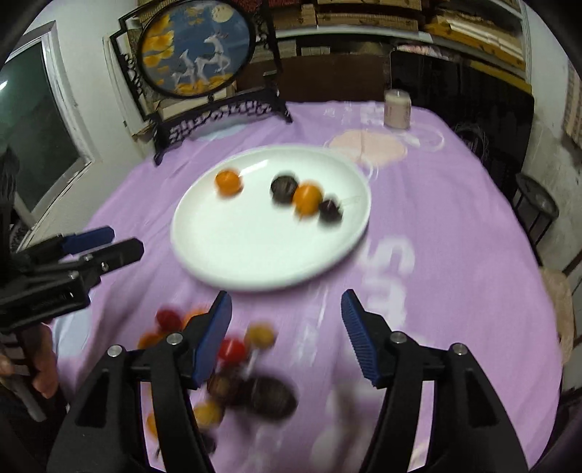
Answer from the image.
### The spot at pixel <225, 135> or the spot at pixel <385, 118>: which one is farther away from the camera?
spot at pixel <225, 135>

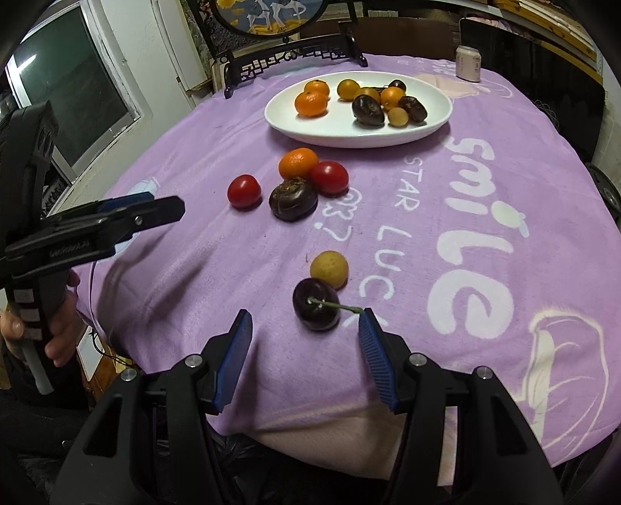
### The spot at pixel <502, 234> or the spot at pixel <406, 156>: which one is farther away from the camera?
spot at pixel <406, 156>

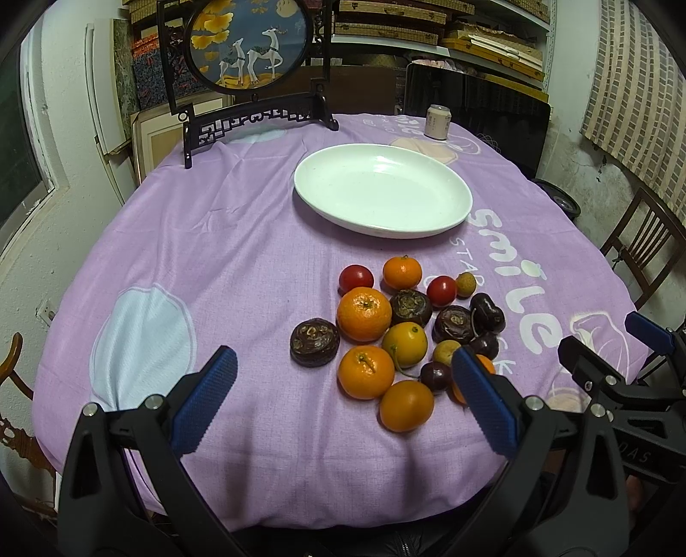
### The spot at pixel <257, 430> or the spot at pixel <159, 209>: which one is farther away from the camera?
spot at pixel <159, 209>

